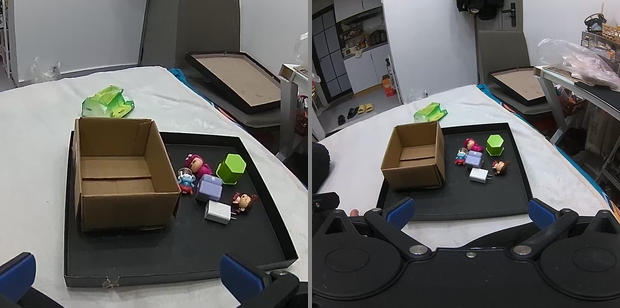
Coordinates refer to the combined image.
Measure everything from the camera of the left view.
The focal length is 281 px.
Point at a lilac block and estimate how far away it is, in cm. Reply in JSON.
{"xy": [210, 188], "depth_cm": 50.1}
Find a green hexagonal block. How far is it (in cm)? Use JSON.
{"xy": [231, 169], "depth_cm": 53.4}
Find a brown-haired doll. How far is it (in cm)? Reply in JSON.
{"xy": [244, 201], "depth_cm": 50.6}
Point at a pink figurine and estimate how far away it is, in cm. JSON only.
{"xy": [194, 164], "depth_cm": 56.0}
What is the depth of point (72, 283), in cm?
37.7
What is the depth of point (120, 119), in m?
0.510
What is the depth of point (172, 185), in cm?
44.0
